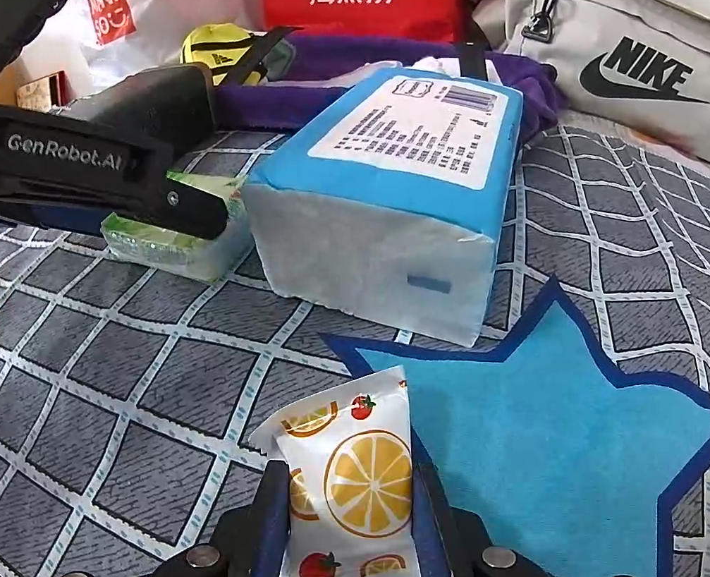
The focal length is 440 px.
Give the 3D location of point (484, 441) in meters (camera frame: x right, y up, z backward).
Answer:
(0.042, -0.048, -0.128)

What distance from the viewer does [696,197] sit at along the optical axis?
27.6 cm

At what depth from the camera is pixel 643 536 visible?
0.317 ft

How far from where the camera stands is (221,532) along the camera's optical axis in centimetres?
7.6

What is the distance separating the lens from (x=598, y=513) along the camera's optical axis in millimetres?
105

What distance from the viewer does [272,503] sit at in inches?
3.50

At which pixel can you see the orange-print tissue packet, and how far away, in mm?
(353, 497), 104 mm

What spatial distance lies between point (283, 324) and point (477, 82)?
174 millimetres

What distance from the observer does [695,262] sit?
0.644ft

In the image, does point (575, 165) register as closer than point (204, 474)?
No

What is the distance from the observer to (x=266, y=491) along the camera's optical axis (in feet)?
0.31

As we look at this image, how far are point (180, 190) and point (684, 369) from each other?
0.21 metres

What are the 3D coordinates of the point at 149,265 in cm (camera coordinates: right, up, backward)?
(-10.0, 1.4, -19.7)

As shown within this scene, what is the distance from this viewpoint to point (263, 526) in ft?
0.26

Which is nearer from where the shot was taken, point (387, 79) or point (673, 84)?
point (387, 79)

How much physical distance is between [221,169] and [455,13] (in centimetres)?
32.1

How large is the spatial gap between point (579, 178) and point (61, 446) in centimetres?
32.7

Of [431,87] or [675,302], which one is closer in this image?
[675,302]
